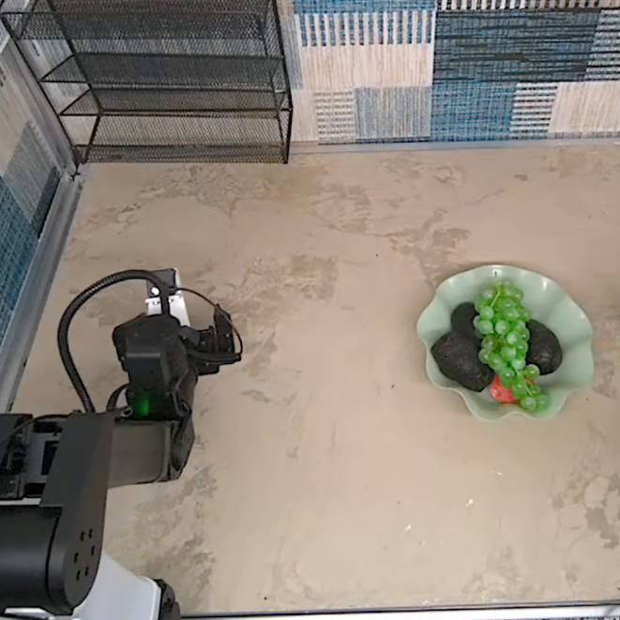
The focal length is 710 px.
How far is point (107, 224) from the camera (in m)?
1.143
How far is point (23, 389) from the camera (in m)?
0.975
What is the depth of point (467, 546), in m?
0.829
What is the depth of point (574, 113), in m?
1.235
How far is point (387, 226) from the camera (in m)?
1.126
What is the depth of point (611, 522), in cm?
83.9
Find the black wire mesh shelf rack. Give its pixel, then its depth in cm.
(143, 56), 112.3 cm
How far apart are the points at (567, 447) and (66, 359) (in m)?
0.600
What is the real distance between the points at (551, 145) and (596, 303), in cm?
32.9
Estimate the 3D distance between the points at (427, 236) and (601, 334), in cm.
29.5
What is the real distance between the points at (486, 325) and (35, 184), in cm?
78.1
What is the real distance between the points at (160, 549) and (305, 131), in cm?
69.0
